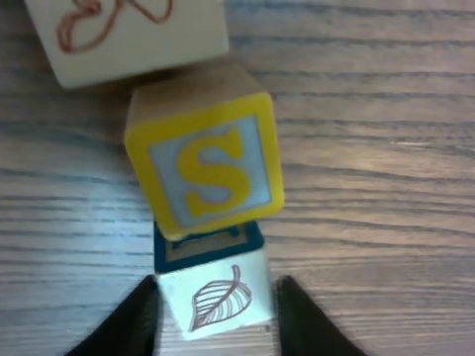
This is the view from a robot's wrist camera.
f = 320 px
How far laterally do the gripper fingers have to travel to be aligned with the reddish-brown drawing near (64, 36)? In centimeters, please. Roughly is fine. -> 2 centimeters left or so.
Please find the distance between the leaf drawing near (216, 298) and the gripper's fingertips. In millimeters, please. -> Looks like 7 millimeters.
